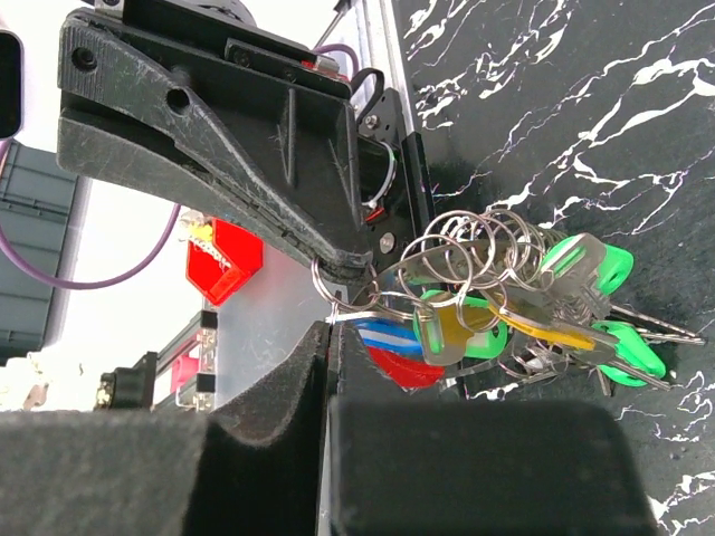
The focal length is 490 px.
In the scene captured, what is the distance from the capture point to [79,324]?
75.79 inches

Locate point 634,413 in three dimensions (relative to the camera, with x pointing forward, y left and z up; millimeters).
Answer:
(255, -147, -77)

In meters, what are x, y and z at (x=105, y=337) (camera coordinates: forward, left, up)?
(1.437, 0.755, -0.209)

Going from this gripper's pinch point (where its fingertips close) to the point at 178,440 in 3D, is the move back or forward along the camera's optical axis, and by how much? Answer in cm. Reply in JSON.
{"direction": "back", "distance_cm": 11.7}

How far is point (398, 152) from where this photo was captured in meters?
0.469

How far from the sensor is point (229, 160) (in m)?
0.154

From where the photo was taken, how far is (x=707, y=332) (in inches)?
9.27

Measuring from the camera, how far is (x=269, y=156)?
0.544 ft

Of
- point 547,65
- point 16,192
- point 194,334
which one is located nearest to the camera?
point 547,65

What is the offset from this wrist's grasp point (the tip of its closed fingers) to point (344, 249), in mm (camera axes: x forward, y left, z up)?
(-5, -4, 25)

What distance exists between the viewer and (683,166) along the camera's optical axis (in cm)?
26.1

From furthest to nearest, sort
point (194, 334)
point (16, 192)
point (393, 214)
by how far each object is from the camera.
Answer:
1. point (16, 192)
2. point (194, 334)
3. point (393, 214)

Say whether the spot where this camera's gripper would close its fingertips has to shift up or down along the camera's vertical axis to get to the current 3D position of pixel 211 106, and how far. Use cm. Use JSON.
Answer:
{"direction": "up", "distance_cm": 7.8}

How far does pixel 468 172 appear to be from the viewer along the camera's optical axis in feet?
1.298

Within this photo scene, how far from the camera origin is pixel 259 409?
78mm

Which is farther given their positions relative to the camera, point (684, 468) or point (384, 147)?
point (384, 147)

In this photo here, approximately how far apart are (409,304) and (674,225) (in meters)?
0.180

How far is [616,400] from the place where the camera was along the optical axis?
10.37 inches

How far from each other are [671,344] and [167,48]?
0.267m

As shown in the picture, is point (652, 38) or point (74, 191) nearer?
point (652, 38)

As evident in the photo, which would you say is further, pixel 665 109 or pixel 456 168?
pixel 456 168

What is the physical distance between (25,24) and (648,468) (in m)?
0.336

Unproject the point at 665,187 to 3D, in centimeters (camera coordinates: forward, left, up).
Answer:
(26.6, -17.0, 4.5)

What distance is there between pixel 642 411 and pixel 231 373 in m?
0.581

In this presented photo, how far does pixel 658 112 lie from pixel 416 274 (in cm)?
21.0

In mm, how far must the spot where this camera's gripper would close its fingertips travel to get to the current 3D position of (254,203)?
47

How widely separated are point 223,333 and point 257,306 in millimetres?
129
